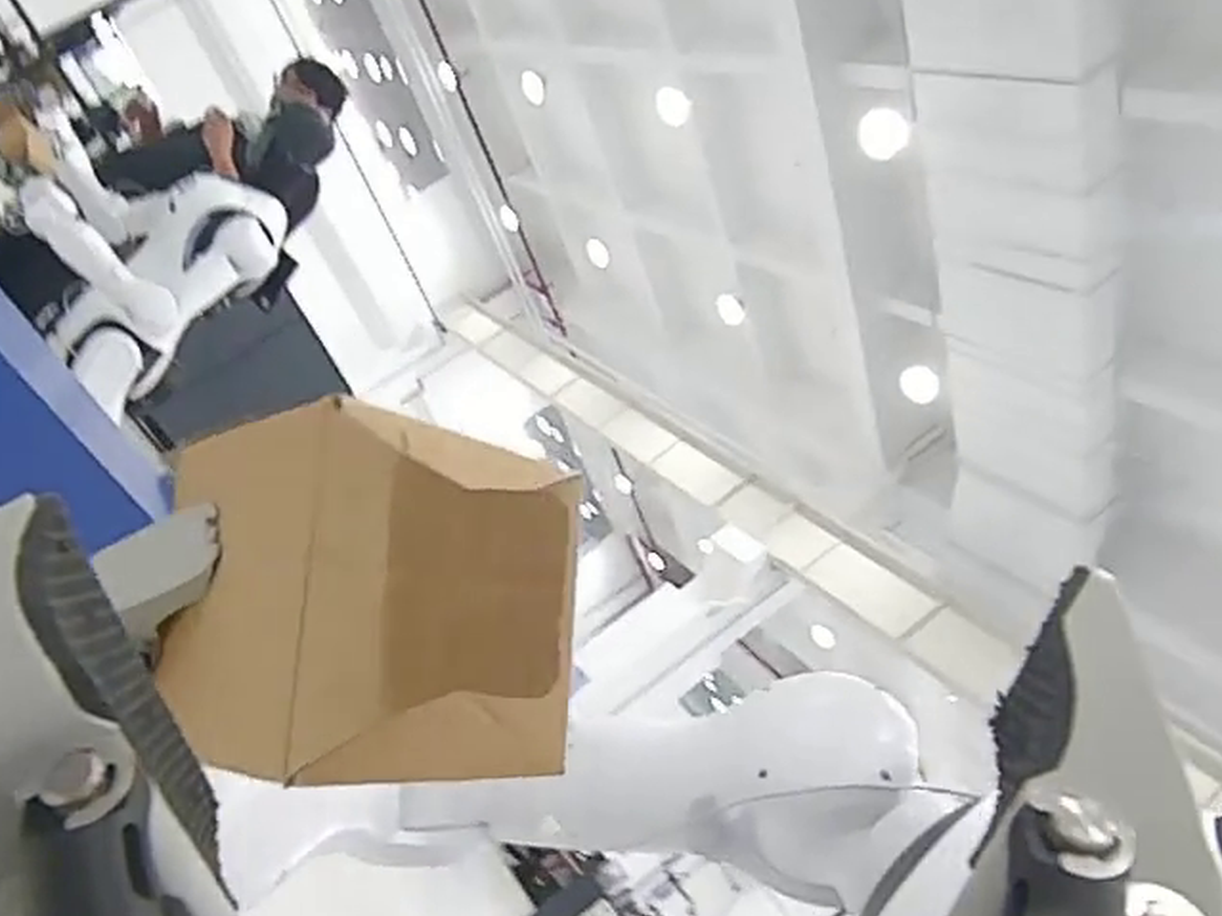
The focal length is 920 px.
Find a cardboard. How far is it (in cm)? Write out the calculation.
Location: (379, 622)
Edge pixels: (357, 782), (379, 410)
Apparent size = √((379 − 357)² + (782 − 410)²) = 373 px
Physical size ≈ 7.9 cm
Distance = focal length × physical size / apparent size = 920 × 7.9 / 373 = 19.5 cm
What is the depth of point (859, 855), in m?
0.538
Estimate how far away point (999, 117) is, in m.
4.419
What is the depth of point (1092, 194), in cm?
431.9
